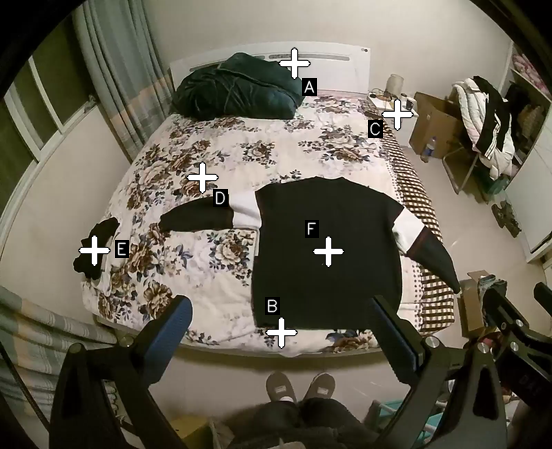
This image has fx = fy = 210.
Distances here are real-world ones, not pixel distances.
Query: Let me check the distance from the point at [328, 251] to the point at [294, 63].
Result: approx. 1.667 metres
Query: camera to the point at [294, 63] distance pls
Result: approx. 1.389 metres
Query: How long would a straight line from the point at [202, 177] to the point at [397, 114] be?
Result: approx. 1.696 metres
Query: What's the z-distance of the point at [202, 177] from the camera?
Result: approx. 1.002 metres
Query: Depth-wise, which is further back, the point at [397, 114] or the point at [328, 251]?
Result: the point at [397, 114]
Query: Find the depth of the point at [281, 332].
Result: approx. 0.653 metres
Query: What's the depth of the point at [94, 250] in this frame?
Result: approx. 0.673 metres
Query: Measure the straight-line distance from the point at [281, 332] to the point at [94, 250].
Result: approx. 0.853 metres
